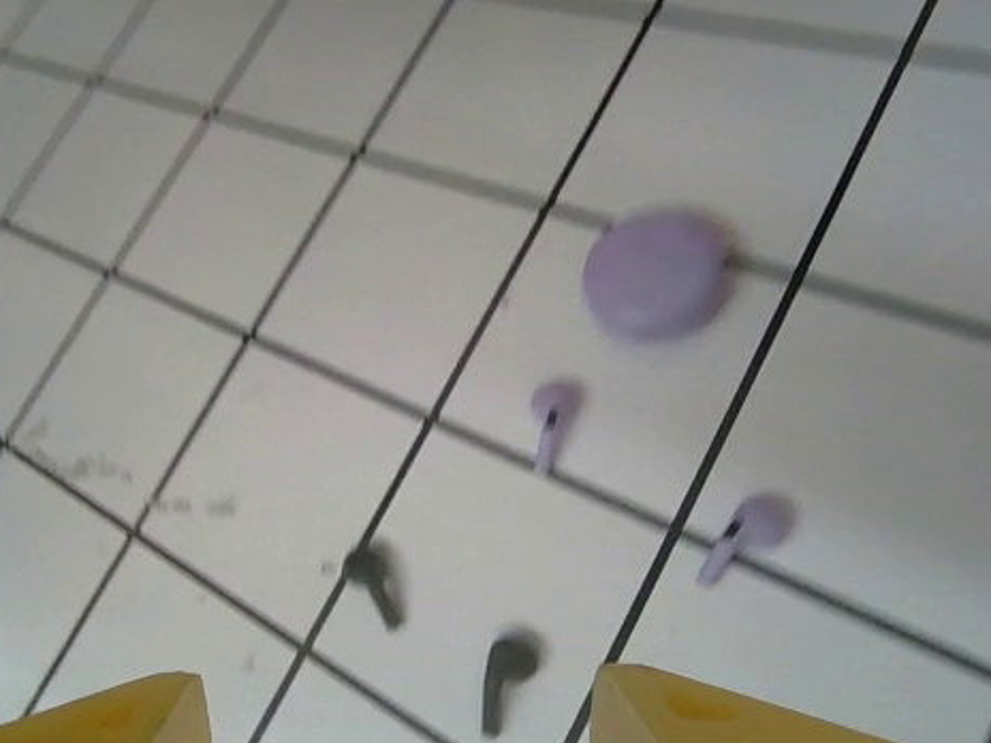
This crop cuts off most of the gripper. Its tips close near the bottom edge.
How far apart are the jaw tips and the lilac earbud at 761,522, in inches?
approximately 8.4 in
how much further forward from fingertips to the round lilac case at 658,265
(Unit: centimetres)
approximately 21.9 cm
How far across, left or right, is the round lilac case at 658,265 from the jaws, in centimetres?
right 9.5 cm
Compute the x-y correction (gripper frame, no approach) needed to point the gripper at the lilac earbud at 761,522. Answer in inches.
right 4.7 in, down 3.3 in
